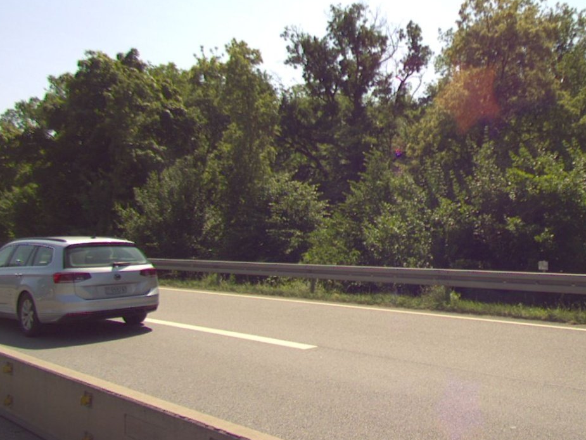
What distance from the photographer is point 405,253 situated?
15975 millimetres

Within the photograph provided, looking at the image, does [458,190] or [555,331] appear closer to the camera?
[555,331]

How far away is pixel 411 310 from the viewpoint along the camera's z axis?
12.0 meters

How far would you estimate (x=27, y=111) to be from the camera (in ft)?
211

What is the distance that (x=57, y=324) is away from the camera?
9.15m

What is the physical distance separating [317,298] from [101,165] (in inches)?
1018

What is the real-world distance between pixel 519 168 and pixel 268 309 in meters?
6.89

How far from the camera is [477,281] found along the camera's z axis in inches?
446

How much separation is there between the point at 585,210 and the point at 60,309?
10355 mm

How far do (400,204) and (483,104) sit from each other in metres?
3.89

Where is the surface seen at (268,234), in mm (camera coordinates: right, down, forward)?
(-818, 518, 23637)

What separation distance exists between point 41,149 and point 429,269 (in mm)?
27202

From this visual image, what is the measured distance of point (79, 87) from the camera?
121 feet

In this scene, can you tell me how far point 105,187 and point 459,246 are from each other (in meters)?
23.0

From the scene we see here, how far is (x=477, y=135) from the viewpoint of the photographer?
1700 centimetres

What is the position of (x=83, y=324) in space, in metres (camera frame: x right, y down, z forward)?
(-2.64, 1.30, 8.61)

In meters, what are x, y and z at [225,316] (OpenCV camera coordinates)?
(-0.87, 1.25, 8.66)

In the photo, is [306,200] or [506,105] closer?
[506,105]

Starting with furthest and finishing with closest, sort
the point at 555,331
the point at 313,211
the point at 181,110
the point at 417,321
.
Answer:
the point at 181,110 → the point at 313,211 → the point at 417,321 → the point at 555,331

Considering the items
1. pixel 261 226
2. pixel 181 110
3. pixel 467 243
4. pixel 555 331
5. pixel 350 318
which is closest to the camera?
pixel 555 331

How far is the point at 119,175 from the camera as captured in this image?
1317 inches

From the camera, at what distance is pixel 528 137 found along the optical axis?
20.9 m

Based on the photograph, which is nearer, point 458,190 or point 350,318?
point 350,318
